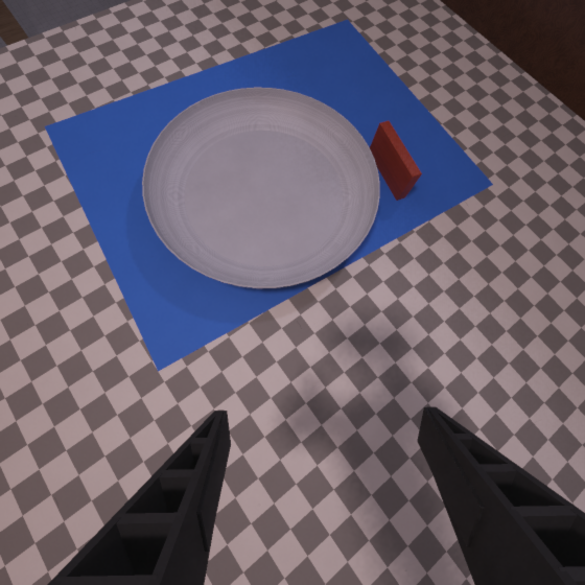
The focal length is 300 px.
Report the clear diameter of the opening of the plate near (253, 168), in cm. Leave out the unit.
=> 25.1
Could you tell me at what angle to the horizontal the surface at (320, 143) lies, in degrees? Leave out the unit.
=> 27
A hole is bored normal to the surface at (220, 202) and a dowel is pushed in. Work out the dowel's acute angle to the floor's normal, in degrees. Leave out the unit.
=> 0
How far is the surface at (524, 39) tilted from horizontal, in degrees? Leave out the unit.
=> 90
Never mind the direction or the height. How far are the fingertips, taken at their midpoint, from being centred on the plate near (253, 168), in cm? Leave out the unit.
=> 22.9
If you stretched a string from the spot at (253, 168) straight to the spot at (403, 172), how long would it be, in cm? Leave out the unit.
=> 17.4
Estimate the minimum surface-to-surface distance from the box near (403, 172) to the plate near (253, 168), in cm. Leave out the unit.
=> 2.0
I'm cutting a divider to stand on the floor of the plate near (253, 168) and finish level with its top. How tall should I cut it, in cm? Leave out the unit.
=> 3.0
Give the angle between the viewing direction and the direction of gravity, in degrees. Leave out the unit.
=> 17
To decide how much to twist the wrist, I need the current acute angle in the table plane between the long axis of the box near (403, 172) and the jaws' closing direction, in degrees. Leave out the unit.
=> 68
